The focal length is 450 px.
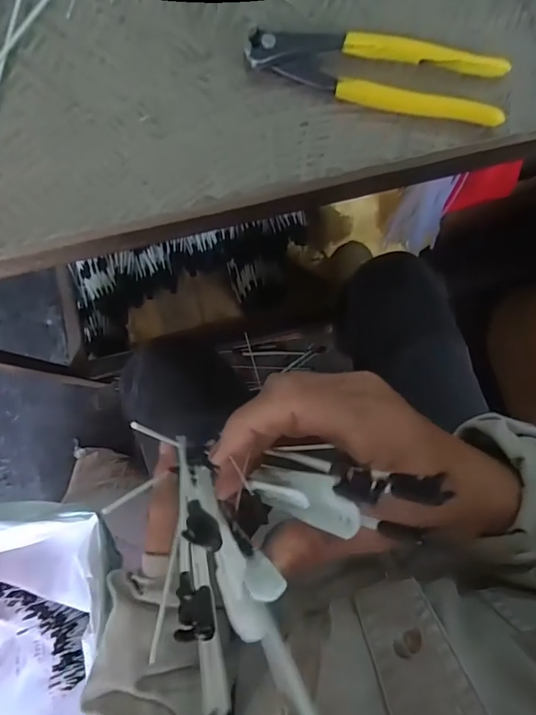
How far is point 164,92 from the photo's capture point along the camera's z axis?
29.4 centimetres

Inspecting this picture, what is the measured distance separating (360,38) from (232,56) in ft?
0.269

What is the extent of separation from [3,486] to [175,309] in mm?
581

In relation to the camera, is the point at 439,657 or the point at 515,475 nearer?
the point at 439,657

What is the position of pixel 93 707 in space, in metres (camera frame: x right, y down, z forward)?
(-0.115, 0.230, 0.299)

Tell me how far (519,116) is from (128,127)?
0.252m

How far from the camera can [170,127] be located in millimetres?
289

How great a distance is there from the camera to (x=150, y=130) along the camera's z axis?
0.289 meters

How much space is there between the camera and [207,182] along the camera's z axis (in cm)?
28.4

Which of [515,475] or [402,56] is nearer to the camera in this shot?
[515,475]

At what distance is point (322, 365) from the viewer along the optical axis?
42.60 inches

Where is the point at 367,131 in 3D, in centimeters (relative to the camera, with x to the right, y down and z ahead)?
(6.4, -14.5, 29.1)

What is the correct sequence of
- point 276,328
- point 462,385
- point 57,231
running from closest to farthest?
point 57,231 → point 462,385 → point 276,328

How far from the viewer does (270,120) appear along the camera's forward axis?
291 mm

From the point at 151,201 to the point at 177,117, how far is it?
0.059 meters

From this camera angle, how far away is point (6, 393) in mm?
1075

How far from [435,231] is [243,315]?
41.8 centimetres

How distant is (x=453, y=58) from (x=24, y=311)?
1.080 m

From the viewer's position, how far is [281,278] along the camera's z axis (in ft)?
3.052

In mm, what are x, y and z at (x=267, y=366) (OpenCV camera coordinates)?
(-1, 21, 1075)

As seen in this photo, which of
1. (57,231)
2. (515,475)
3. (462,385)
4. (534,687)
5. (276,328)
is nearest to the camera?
(534,687)

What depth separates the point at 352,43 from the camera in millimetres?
287

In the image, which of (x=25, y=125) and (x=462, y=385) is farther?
(x=462, y=385)
